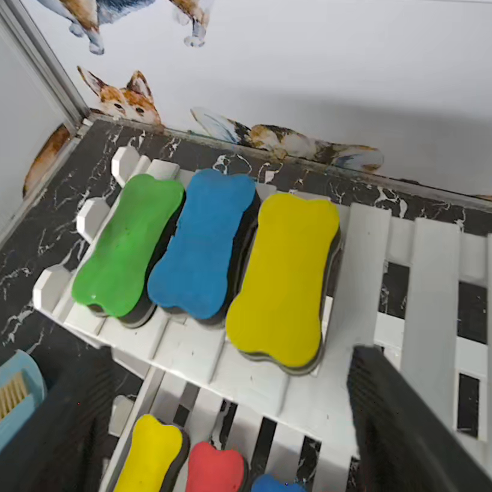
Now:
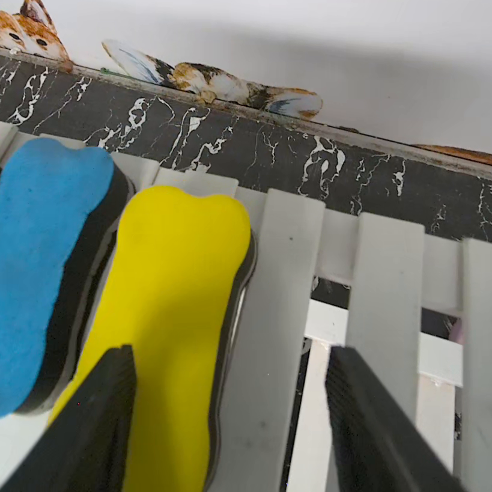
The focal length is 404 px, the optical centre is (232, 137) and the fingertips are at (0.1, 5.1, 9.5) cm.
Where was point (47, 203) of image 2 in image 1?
[218, 205]
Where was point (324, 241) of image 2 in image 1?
[391, 236]
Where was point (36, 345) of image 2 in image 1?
[222, 281]
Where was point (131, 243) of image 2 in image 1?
[267, 225]
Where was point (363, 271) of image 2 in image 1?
[418, 256]
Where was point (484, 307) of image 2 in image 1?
out of view
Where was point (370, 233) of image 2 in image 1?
[423, 231]
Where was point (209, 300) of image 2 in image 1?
[321, 257]
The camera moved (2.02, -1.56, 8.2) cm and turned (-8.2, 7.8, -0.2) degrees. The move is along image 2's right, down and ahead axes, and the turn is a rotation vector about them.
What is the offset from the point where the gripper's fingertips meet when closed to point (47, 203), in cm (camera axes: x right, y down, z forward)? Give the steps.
Same point in image 1: (218, 205)
Lens distortion: small
Corrected for the turn = (218, 205) rotated by (8.2, -7.8, 0.2) degrees = (163, 147)
Disparity in x = 163 − 47 = 116 px
Pixels from centre = 163 − 232 = -69 px
Depth = (focal length × move right − pixels from centre × move ahead) / disparity = (404 × 2.02 − (-69) × 8.2) / 116 = (816.08 − (-565.8)) / 116 = 1381.88 / 116 = 11.9 cm
Right of the camera ≈ -5.4 cm
Down from the camera ≈ 1.8 cm
Offset = (right, down, depth) − fingertips = (-5.4, 1.8, 11.9) − (0.1, 5.1, 9.5) = (-5.5, -3.3, 2.4) cm
Is that point where the fingertips would close? no
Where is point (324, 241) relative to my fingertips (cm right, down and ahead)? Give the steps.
Same point in image 1: (391, 236)
Lens distortion: small
Corrected for the turn = (391, 236) rotated by (8.2, -7.8, 0.2) degrees = (327, 174)
Disparity in y = 174 − 241 = -67 px
Pixels from centre = 174 − 137 = 37 px
Depth = (focal length × move down − pixels from centre × move ahead) / disparity = (404 × (-1.56) − 37 × 8.2) / (-67) = (-630.24 − 303.4) / (-67) = -933.64 / (-67) = 13.9 cm
Right of the camera ≈ 3.2 cm
Down from the camera ≈ 3.3 cm
Offset = (right, down, depth) − fingertips = (3.2, 3.3, 13.9) − (0.1, 5.1, 9.5) = (3.1, -1.8, 4.4) cm
Is that point where the fingertips would close? no
